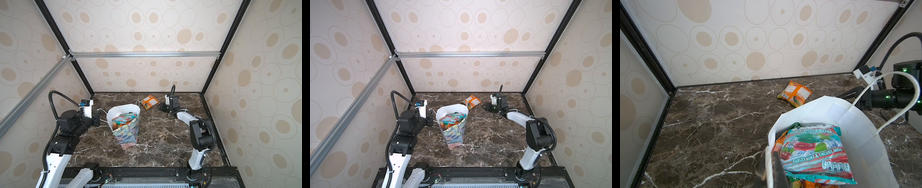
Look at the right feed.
Measured from the camera, the paper bag at (855, 115) is 23.5 cm away.
Between the teal mint packet at (814, 150) and pixel (774, 57), the one that comes first in depth is the teal mint packet at (814, 150).
From where the picture was taken, pixel (640, 50) is about 41.6 cm away.
Between pixel (752, 158) and pixel (871, 161), the one lying at greater depth is pixel (752, 158).
The distance from the teal mint packet at (814, 150) to pixel (653, 92) is 65.6 cm.
The distance from the camera to pixel (870, 7) is 57.2 cm.
The Euclidean distance from pixel (752, 158) to the paper bag at (855, 115) measures 32.9 cm.
Out of pixel (806, 124) and pixel (653, 92), the one further from the camera is pixel (653, 92).
